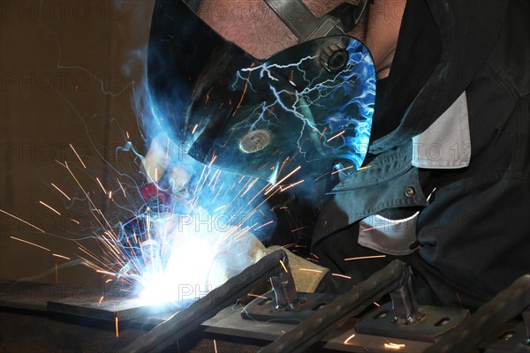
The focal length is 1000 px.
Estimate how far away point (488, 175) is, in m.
1.596
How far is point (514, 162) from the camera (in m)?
1.566
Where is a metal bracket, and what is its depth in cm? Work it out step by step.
Pixel: (412, 330)
Endpoints: (355, 326), (468, 314)
Span in the image = √((468 - 355)² + (326 - 314)²) = 114 px
Real span ≈ 15.0 cm
Depth = focal length · real span / span in the image = 1000 · 15.0 / 114 = 131.6 cm
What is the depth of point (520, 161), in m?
1.564
